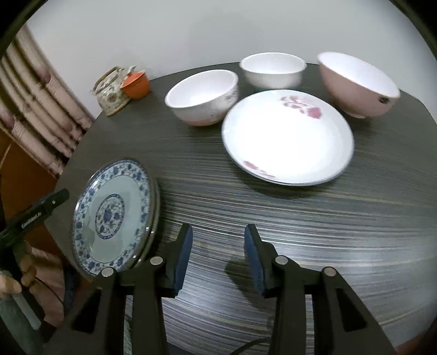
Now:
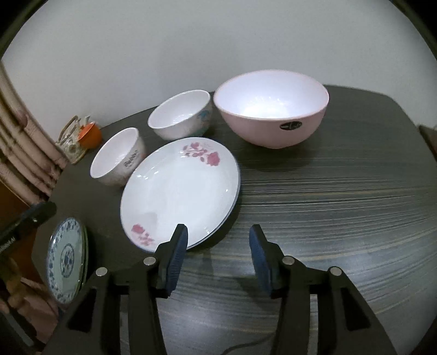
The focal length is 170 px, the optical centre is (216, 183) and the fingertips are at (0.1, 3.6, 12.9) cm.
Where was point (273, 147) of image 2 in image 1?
[359, 114]
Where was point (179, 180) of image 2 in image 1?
[284, 125]
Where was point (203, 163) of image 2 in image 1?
[304, 115]
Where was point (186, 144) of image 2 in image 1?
[284, 95]
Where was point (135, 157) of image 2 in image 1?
[234, 94]
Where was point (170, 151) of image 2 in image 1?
[271, 97]
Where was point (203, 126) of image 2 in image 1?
[298, 84]
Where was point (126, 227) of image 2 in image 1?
[238, 161]
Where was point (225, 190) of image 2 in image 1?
[336, 144]
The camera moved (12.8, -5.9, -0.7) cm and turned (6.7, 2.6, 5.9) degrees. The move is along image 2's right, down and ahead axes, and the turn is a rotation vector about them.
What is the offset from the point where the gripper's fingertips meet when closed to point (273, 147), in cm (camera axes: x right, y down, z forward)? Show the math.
Same point in image 1: (359, 114)
Lens distortion: too large to triangulate
Estimated depth ≈ 18.5 cm
Right of the camera ≈ 6.6 cm
Down from the camera ≈ -4.2 cm
From the fingertips = (right, down, depth) - fingertips = (6.6, -4.2, 18.5) - (0.1, 3.6, 12.9) = (6.5, -7.8, 5.6) cm
Between the fingers? no
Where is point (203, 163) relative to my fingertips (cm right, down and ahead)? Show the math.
Same point in image 1: (304, 115)
Lens distortion: too large to triangulate
Estimated depth ≈ 22.9 cm
Right of the camera = (x - centre x) · depth / focal length = (203 - 216) · 22.9 / 170 = -1.8 cm
Down from the camera = (y - centre y) · depth / focal length = (163 - 183) · 22.9 / 170 = -2.7 cm
From the fingertips = (right, down, depth) - fingertips = (-1.8, -2.7, 22.9) - (0.1, 3.6, 12.9) = (-1.9, -6.3, 10.0) cm
Between the fingers? no
